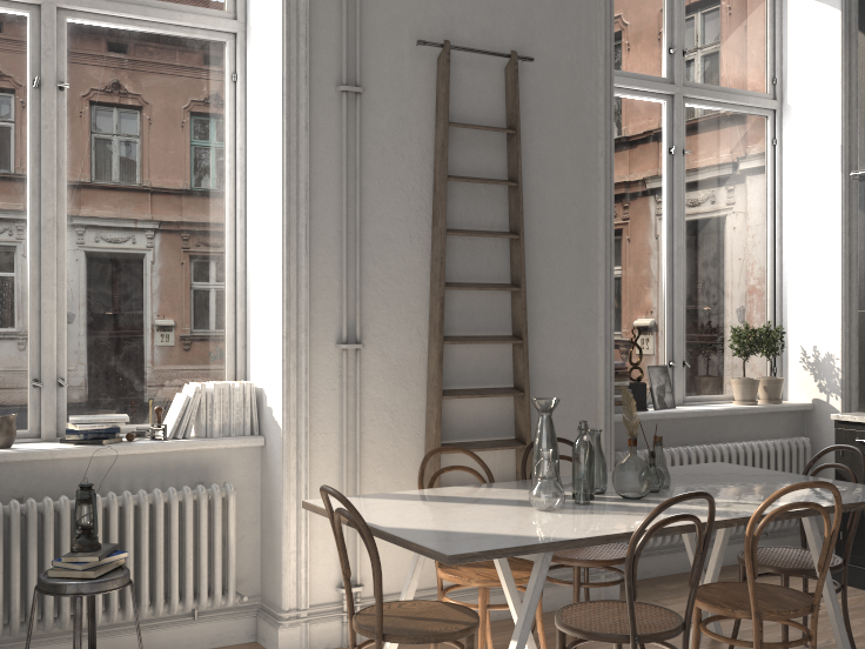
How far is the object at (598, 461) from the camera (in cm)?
415.8
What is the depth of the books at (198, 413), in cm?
476.6
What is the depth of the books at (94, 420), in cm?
451.8
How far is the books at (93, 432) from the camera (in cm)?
450.0
